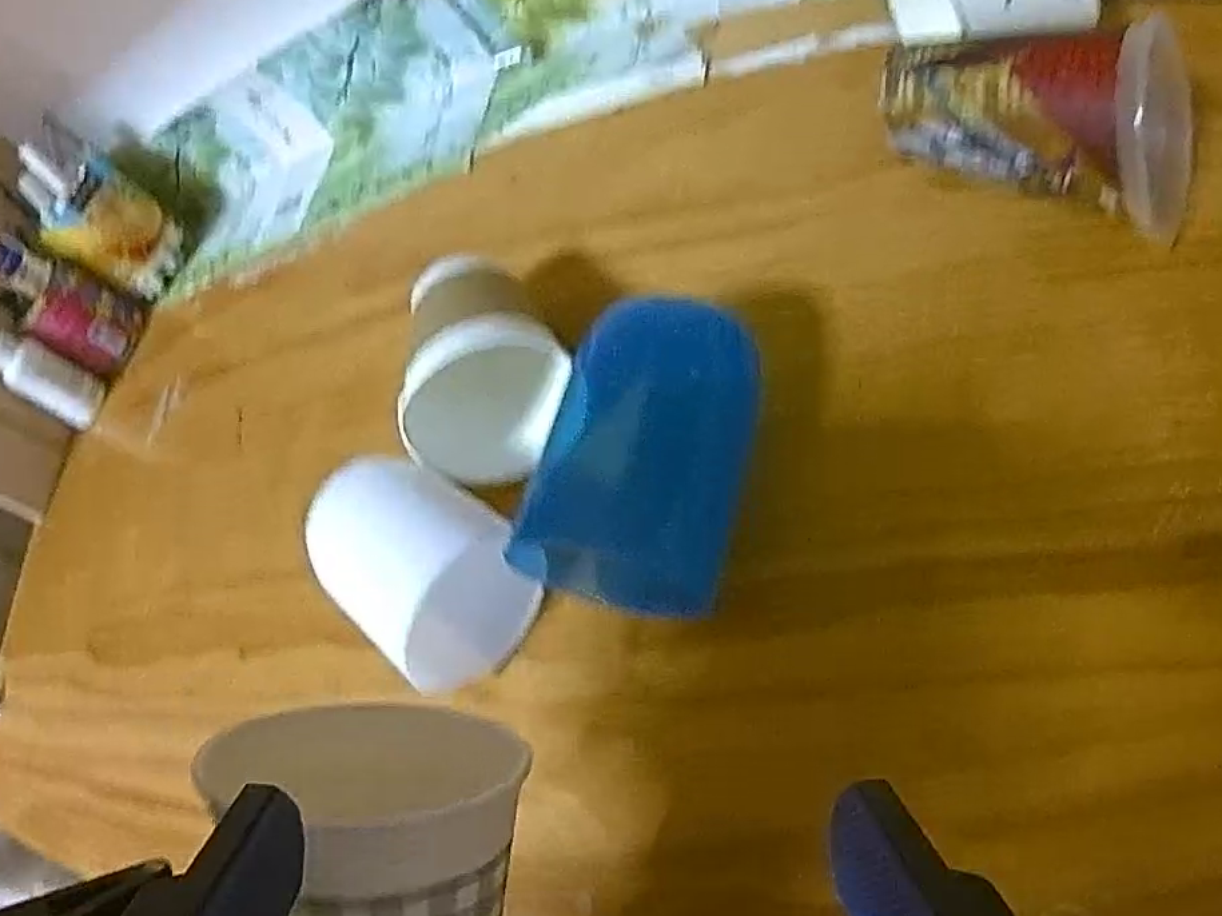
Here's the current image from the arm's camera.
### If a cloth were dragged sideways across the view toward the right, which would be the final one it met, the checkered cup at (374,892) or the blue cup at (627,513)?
the blue cup

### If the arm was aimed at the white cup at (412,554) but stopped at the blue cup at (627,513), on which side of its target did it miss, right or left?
right

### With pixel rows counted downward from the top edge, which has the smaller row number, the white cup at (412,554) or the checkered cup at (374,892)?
the white cup

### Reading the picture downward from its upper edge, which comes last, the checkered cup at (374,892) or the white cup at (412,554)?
the checkered cup

